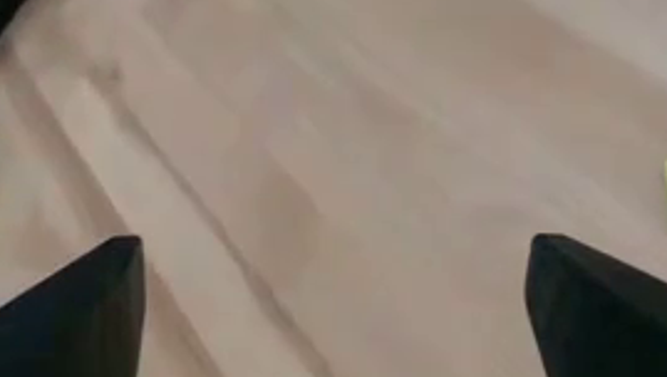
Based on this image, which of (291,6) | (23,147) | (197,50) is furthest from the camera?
(23,147)

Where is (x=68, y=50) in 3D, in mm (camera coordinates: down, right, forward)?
(-100, -193, 562)

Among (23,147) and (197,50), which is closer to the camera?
(197,50)

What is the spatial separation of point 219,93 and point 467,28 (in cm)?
15.3

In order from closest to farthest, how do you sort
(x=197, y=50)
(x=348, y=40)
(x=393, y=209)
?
(x=393, y=209) → (x=348, y=40) → (x=197, y=50)

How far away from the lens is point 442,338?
0.354 meters

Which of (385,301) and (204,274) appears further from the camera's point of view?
(204,274)

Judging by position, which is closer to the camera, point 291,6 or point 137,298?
point 137,298

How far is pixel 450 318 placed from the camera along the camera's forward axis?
1.166 feet

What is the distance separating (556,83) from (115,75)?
0.296m

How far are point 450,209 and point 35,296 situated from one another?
0.298 meters

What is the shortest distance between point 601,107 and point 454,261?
9.0cm

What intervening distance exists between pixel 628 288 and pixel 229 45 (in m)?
0.408

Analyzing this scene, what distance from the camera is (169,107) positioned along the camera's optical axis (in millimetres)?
487

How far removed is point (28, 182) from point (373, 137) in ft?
0.886

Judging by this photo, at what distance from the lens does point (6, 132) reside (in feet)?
1.880

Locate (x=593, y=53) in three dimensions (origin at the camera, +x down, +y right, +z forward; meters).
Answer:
(-0.059, 0.111, 0.355)

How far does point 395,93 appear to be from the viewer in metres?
0.403

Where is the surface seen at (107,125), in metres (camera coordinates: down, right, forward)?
(-0.041, -0.148, 0.513)

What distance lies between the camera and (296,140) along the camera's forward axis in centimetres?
42.8

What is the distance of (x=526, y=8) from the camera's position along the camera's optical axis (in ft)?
1.242

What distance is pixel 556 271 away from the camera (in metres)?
0.101

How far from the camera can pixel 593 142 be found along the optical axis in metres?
0.344
